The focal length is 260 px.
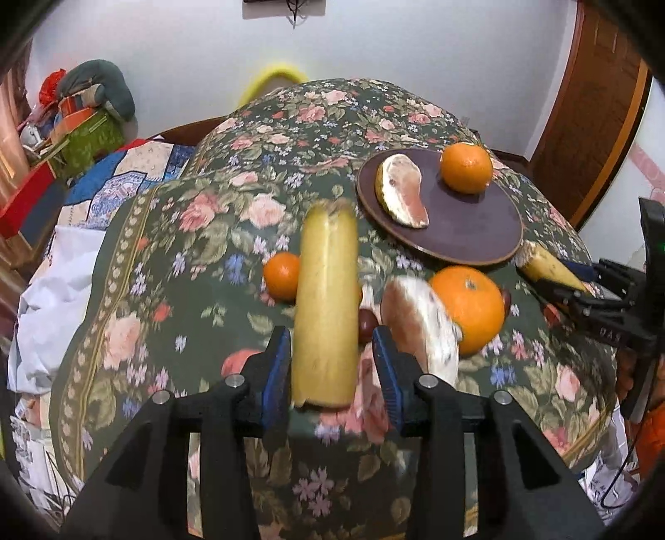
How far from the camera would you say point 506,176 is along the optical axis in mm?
330

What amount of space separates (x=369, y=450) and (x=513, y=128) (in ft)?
7.793

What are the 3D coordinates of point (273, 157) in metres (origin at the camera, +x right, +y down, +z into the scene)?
(-0.098, -0.181, 0.383)

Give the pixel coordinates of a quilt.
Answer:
[116, 179]

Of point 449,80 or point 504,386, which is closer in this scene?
point 504,386

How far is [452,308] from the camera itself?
139 millimetres

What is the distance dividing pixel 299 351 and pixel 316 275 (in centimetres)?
4.1

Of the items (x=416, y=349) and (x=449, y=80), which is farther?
(x=449, y=80)

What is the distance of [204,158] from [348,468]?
52.6cm

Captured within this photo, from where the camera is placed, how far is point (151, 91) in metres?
0.889

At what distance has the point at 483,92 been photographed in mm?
1241

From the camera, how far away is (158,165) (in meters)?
0.628

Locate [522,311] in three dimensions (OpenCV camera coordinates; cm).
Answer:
(16.6, 3.9, 17.7)

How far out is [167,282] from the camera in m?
0.187

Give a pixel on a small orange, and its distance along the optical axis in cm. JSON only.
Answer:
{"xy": [283, 276], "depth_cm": 16.1}

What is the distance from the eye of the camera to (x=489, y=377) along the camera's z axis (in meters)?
0.141

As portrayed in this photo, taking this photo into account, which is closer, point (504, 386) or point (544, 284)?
point (504, 386)

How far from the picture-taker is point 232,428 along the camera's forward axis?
2.16 inches

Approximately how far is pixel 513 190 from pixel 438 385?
373mm

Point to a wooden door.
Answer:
(594,116)
